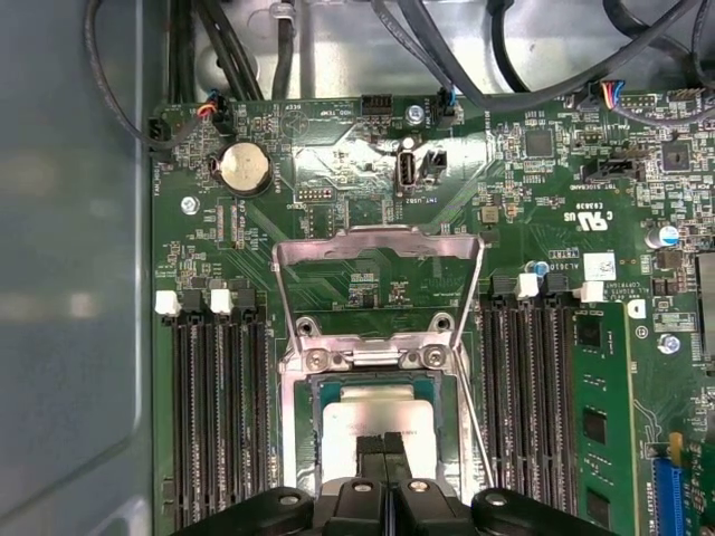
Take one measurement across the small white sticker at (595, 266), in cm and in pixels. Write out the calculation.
Physical size ~ 1.3 cm
Endpoints: (583, 266), (615, 266)
Apparent size = 615 - 583 = 32 px
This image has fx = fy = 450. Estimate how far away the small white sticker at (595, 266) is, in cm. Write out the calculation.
Distance = focal length * physical size / apparent size = 450 * 1.3 / 32 = 18.3 cm
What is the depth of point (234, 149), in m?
0.179
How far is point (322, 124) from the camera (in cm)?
18.6
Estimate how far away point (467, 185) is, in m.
0.184
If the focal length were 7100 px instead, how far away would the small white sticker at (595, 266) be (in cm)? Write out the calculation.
Distance = focal length * physical size / apparent size = 7100 * 1.3 / 32 = 288.4 cm
